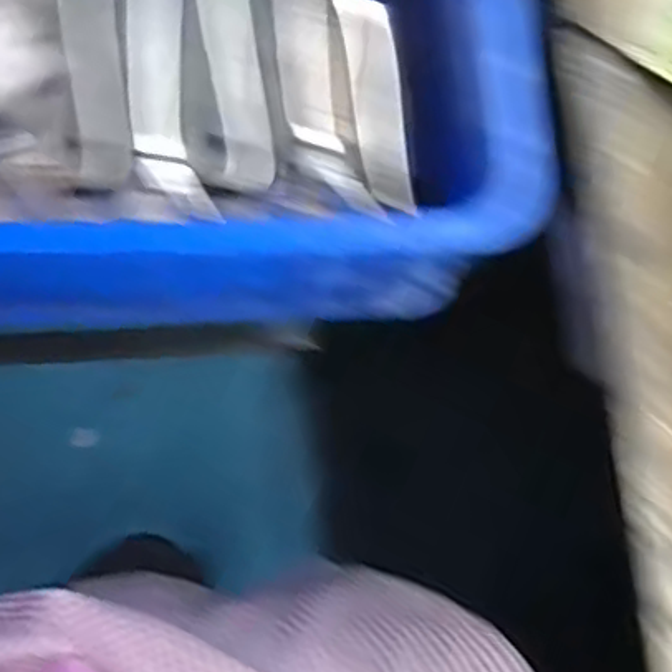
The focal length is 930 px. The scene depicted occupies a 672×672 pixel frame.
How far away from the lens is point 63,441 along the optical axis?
1114 millimetres

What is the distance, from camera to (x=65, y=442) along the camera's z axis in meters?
1.11

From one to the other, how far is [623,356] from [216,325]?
0.74 meters

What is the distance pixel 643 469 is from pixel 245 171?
24.6 cm

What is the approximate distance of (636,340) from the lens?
0.41 metres

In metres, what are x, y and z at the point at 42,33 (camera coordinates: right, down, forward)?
(-0.158, -0.162, 0.479)

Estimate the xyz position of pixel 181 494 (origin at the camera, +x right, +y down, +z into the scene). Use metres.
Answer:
(-0.189, 0.188, 1.159)

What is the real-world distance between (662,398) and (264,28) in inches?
11.53

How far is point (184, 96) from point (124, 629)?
11.22 inches

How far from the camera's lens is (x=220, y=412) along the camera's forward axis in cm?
116.0

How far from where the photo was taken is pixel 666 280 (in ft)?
1.36

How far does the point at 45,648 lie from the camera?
469 mm

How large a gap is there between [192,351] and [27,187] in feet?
2.08

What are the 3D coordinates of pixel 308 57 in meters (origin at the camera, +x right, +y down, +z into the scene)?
(-0.016, -0.160, 0.519)

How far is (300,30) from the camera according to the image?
52.1 centimetres

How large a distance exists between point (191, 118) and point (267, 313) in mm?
595

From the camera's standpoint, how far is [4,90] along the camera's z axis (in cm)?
45.6

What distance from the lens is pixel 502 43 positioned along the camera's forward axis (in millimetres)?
405
